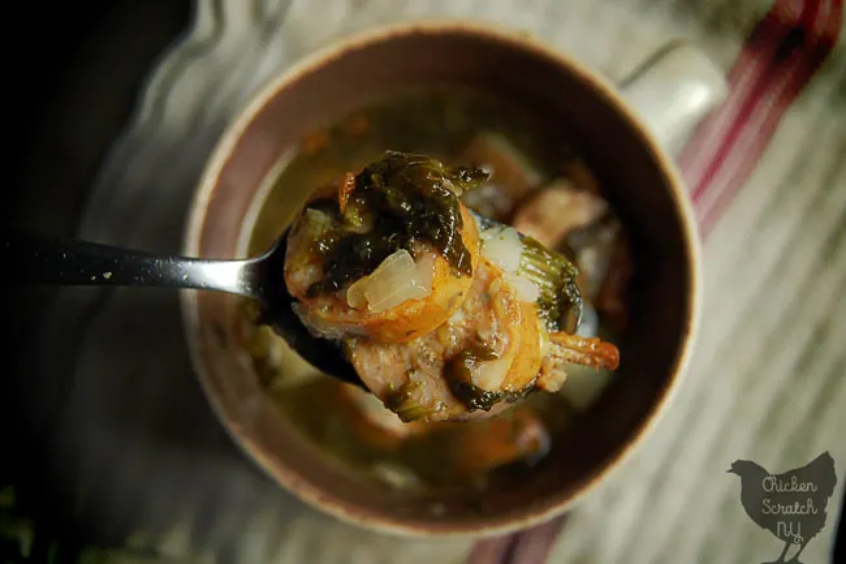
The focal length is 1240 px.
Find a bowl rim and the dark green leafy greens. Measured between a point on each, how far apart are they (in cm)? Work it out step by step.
Bowl rim: at (512, 42), depth ≈ 27.4 cm
Dark green leafy greens: at (393, 216), depth ≈ 22.6 cm
Difference across the image ≈ 4.8 cm
Depth difference = 27.4 − 22.6 = 4.8 cm
Straight-line distance = √(difference across the image² + depth difference²) = √(4.8² + 4.8²) = 6.8 cm
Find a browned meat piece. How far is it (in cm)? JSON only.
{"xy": [557, 212], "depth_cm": 29.8}
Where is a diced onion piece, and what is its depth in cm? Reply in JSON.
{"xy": [389, 284], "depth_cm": 21.9}
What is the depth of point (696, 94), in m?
0.280
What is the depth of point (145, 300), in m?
0.306
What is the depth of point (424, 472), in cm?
30.0
